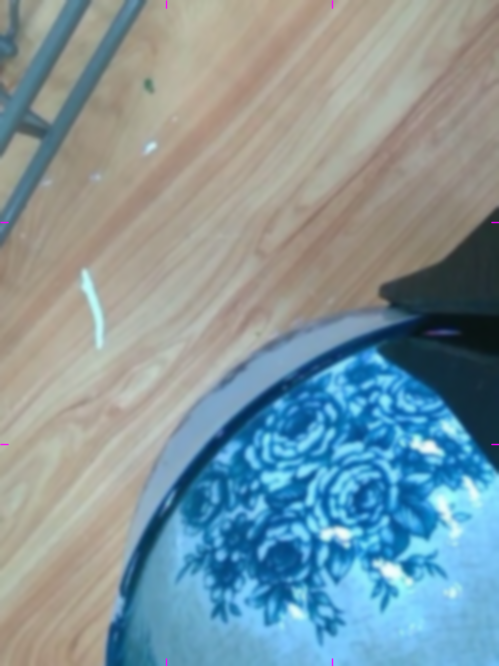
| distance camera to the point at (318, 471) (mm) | 184 |
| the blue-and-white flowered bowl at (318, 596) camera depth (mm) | 190 |
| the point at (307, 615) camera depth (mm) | 188 |
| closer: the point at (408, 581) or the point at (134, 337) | point at (408, 581) |
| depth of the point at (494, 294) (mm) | 85 |
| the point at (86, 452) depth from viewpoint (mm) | 328 |
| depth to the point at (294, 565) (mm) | 188 |
